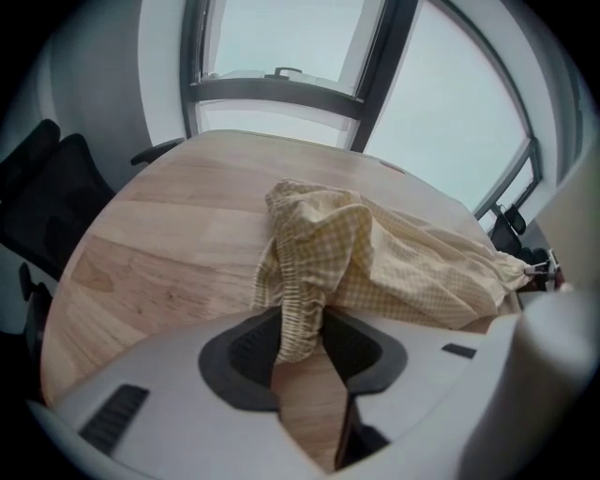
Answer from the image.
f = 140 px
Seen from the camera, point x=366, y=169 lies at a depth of 346 mm.
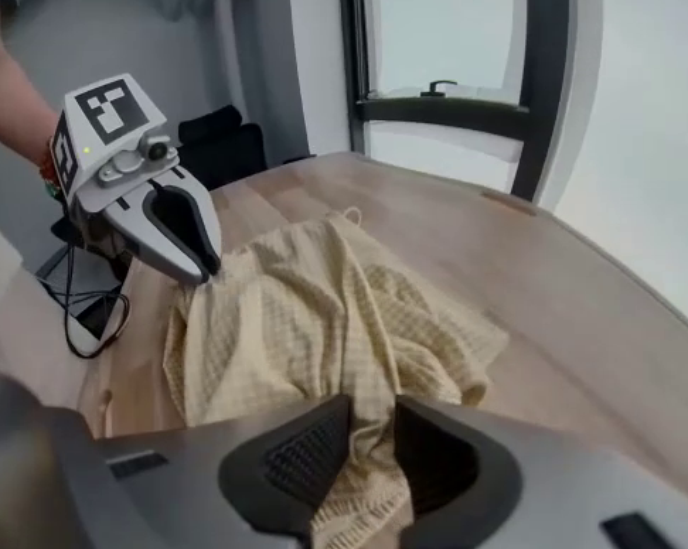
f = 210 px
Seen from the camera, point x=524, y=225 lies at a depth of 281 mm.
